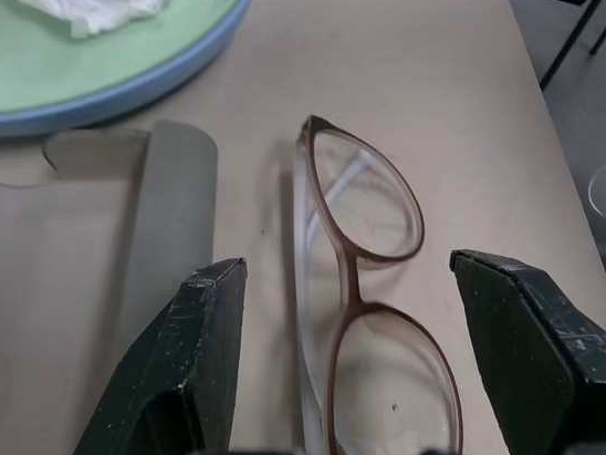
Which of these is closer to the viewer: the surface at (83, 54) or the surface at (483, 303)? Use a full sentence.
Comparing the surface at (83, 54) and the surface at (483, 303), the smaller distance from the camera belongs to the surface at (483, 303).
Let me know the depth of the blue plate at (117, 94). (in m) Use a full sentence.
The range from the camera to the blue plate at (117, 94) is 0.155 m.
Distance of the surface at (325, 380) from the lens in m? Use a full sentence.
The camera's distance to the surface at (325, 380) comes out to 0.121 m.
